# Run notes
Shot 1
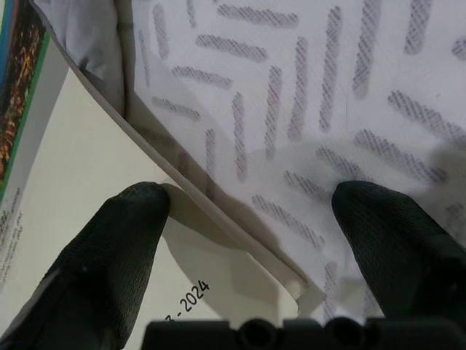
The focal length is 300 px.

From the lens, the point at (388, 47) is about 8.4 centimetres away.
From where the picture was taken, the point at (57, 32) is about 13.6 centimetres away.
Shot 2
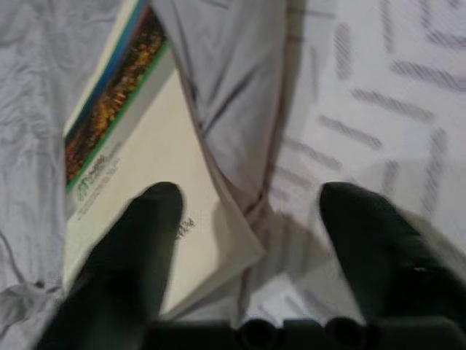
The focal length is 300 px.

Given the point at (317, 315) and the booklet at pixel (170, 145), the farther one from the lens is the booklet at pixel (170, 145).
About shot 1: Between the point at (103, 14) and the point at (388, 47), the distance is 12.7 centimetres.
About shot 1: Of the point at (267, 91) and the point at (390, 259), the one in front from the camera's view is the point at (390, 259).
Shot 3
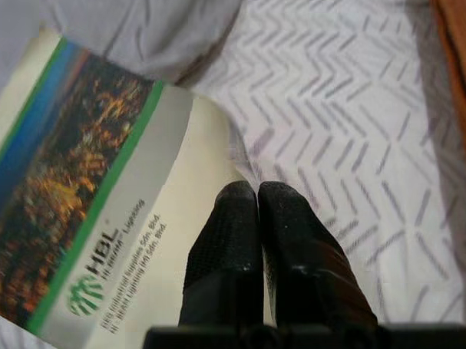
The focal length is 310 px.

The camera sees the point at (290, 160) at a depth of 25.2 centimetres.
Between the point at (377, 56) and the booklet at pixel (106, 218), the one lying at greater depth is the point at (377, 56).
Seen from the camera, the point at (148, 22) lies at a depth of 31.0 centimetres.
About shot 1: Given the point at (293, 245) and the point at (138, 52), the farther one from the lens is the point at (138, 52).
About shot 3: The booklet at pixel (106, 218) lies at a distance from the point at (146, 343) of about 16.6 centimetres.
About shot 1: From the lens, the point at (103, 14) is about 14.0 centimetres away.
